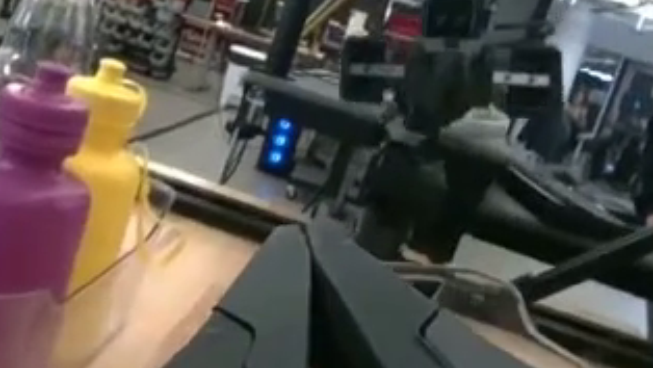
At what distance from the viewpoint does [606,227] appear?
1095mm

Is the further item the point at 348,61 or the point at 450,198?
the point at 450,198

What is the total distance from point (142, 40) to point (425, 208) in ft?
16.342

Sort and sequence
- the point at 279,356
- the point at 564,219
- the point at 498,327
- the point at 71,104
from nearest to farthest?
the point at 279,356
the point at 71,104
the point at 498,327
the point at 564,219

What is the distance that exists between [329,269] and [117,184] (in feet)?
1.135

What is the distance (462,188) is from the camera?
112.3cm

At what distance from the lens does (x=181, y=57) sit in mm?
5453

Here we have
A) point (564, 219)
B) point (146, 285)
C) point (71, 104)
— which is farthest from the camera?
point (564, 219)

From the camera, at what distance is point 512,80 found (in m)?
0.606

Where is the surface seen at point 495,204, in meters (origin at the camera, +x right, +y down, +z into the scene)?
(0.270, 0.031, 1.138)

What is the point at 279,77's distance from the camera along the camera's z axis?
47.02 inches

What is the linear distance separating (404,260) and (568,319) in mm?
197

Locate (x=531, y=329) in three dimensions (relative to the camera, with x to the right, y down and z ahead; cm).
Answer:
(21.8, 15.6, 77.3)

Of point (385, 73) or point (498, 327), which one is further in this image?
point (498, 327)

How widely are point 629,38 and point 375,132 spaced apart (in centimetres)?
471.8

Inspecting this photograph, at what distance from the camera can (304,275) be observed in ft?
0.285

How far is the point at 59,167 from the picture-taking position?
345mm

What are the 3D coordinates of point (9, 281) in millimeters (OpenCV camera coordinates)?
(-164, 51, 335)

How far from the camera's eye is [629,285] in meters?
0.945

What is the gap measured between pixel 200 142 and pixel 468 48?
4194mm

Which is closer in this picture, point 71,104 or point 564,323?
point 71,104

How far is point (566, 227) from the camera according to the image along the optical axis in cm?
110.8

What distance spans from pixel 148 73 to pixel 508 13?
483.9 centimetres
